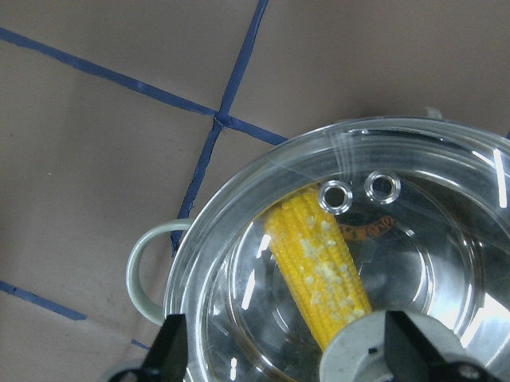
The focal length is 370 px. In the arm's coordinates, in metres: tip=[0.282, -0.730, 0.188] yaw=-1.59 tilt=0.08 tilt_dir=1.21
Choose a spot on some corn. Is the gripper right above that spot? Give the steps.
Corn: pixel (308, 247)
Going straight down, the gripper lands at: (284, 264)
Error right in the picture ≈ 0.017 m
Error up in the picture ≈ 0.014 m
Picture right, in the arm's axes = (cos(yaw), sin(yaw)) = (cos(-1.59), sin(-1.59)) = (-0.019, -1.000)
Picture up, in the arm's axes = (-sin(yaw), cos(yaw)) = (1.000, -0.019)
Move = error right * picture right + error up * picture up = 0.017 * (-0.019, -1.000) + 0.014 * (1.000, -0.019) = (0.014, -0.017) m
Target = tip + move = (0.282, -0.730) + (0.014, -0.017) = (0.296, -0.747) m
Length of the move = sqrt(0.014^2 + (-0.017)^2) = 0.022 m
Lined up (within 0.02 m)? 0.022 >= 0.02, so no
